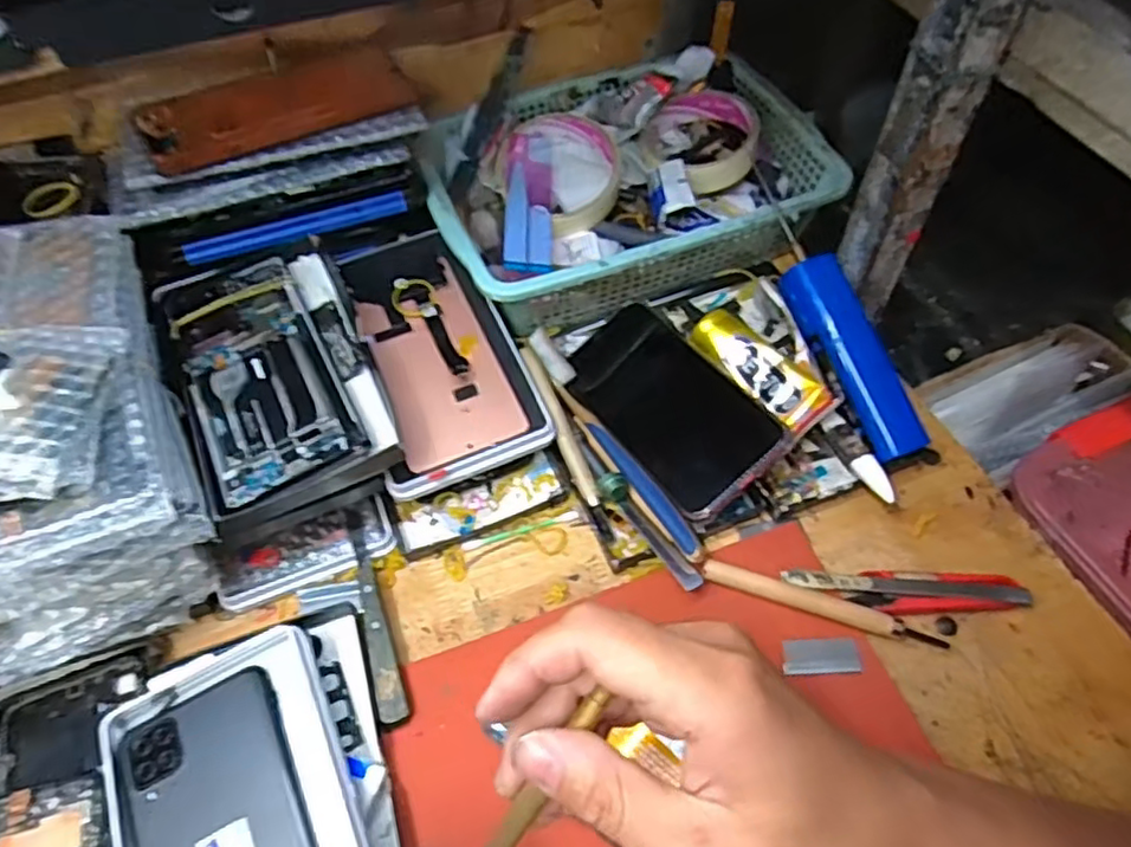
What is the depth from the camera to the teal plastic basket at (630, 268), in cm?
53.7
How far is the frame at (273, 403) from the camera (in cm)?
41.7
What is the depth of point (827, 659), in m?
0.387
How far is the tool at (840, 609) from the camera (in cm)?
39.7
